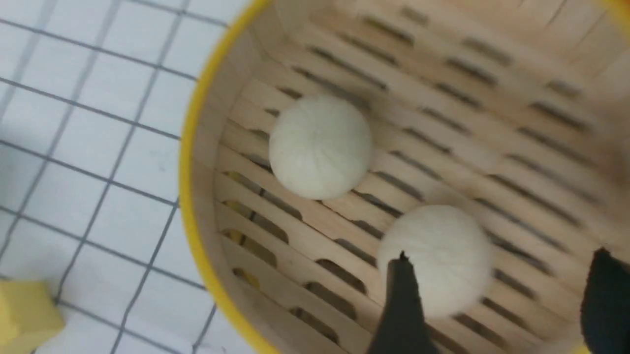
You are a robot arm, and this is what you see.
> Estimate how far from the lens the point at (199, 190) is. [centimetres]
The camera is 21.5 cm from the point at (199, 190).
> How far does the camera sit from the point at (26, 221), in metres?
Around 0.302 m.
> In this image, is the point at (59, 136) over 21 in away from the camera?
no
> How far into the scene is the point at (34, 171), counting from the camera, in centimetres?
Approximately 30.0 cm.
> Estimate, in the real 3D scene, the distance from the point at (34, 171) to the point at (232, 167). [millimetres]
Estimated: 162 mm.
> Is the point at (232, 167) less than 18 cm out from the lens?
no
